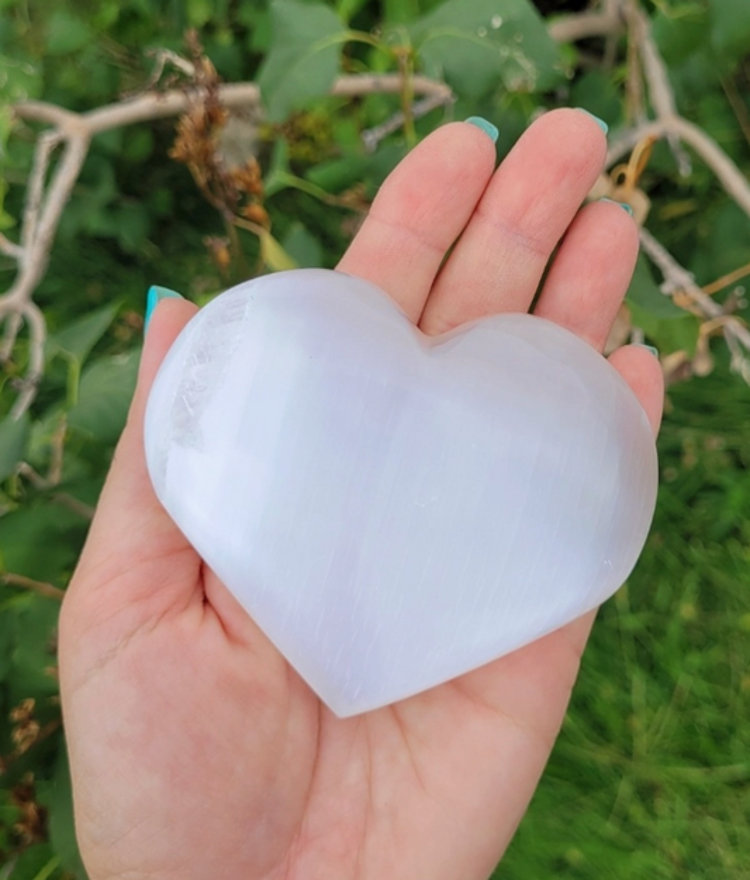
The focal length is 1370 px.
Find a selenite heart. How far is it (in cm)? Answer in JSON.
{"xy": [396, 478], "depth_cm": 24.1}
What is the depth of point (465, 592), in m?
0.243
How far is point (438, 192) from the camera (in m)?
0.277
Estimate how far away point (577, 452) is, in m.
0.242
